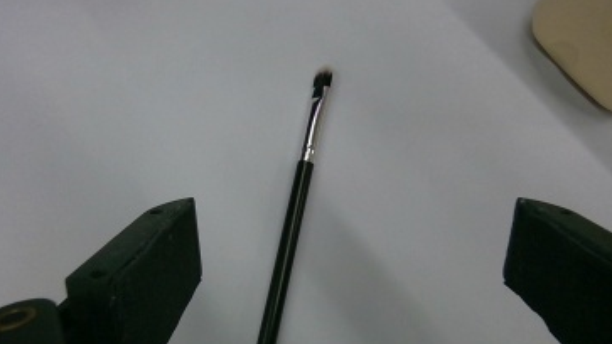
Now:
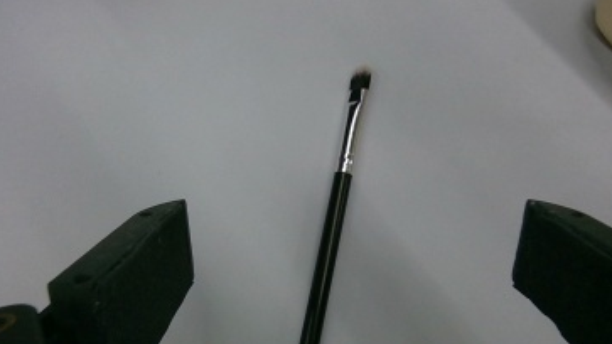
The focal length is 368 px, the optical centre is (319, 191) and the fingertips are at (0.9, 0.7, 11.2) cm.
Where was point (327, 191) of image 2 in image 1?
[291, 178]
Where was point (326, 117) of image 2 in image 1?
[290, 113]
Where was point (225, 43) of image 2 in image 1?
[197, 43]
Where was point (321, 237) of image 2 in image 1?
[284, 222]
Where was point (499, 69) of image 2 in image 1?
[450, 72]
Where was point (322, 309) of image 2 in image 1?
[282, 297]
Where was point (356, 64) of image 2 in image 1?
[319, 64]
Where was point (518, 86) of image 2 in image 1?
[467, 87]
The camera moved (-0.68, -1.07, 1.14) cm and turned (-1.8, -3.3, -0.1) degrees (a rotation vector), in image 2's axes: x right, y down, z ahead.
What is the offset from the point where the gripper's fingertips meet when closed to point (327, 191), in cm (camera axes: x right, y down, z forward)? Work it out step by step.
Match in image 1: (291, 178)
Lens distortion: small
Without the rotation = (291, 178) rotated by (1.8, 3.3, 0.1) degrees = (312, 166)
Shift in y = 166 - 191 = -25 px
Pixels from centre = 166 - 191 = -25 px
Depth = (focal length * move down - pixels from centre * move ahead) / shift = (368 * (-1.07) - (-25) * 1.14) / (-25) = (-393.76 - (-28.5)) / (-25) = -365.26 / (-25) = 14.6 cm
Right of the camera = (x - centre x) * depth / focal length = (327 - 319) * 14.6 / 368 = 0.3 cm
Down from the camera = (y - centre y) * depth / focal length = (191 - 191) * 14.6 / 368 = 0.0 cm
Offset = (right, down, depth) - fingertips = (0.3, 0.0, 14.6) - (0.9, 0.7, 11.2) = (-0.6, -0.7, 3.4) cm
Would the fingertips close on that exact spot? no
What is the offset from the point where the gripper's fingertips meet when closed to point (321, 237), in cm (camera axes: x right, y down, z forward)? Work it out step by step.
Match in image 1: (284, 222)
Lens distortion: small
Without the rotation = (284, 222) rotated by (1.8, 3.3, 0.1) degrees = (305, 210)
Shift in y = 210 - 237 = -27 px
Pixels from centre = 210 - 191 = 19 px
Depth = (focal length * move down - pixels from centre * move ahead) / shift = (368 * (-1.07) - 19 * 1.14) / (-27) = (-393.76 - 21.66) / (-27) = -415.42 / (-27) = 15.4 cm
Right of the camera = (x - centre x) * depth / focal length = (321 - 319) * 15.4 / 368 = 0.1 cm
Down from the camera = (y - centre y) * depth / focal length = (237 - 191) * 15.4 / 368 = 1.9 cm
Offset = (right, down, depth) - fingertips = (0.1, 1.9, 15.4) - (0.9, 0.7, 11.2) = (-0.8, 1.2, 4.2) cm
Would the fingertips close on that exact spot? no
